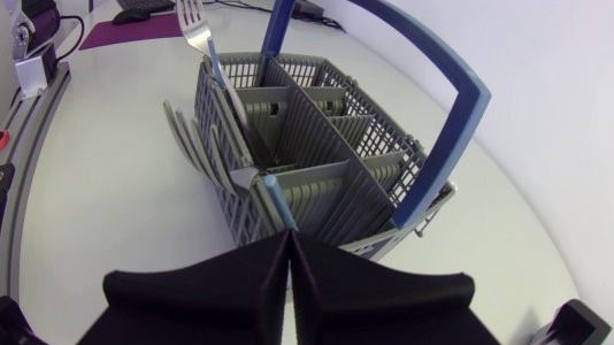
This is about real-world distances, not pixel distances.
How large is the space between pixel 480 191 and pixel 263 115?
428 mm

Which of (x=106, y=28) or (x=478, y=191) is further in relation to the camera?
(x=106, y=28)

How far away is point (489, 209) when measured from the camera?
39.5 cm

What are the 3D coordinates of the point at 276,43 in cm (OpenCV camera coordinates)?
(-3.1, -13.7, 25.3)

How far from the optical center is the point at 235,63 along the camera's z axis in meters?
0.254

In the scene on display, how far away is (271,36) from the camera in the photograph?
9.54 inches

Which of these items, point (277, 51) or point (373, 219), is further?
point (277, 51)

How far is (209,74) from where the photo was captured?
205mm

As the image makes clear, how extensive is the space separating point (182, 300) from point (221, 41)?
0.647 m

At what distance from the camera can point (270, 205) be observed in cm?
13.0

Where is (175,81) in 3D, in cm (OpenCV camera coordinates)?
(-22.6, -15.8, 39.1)

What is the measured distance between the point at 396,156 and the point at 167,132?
275 mm

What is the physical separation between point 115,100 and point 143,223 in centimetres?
23.8

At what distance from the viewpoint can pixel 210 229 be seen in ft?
0.775

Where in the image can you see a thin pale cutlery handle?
[278, 202]

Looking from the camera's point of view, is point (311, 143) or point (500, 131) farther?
point (500, 131)

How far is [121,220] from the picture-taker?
0.678 feet

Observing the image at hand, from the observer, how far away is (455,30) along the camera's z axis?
560mm
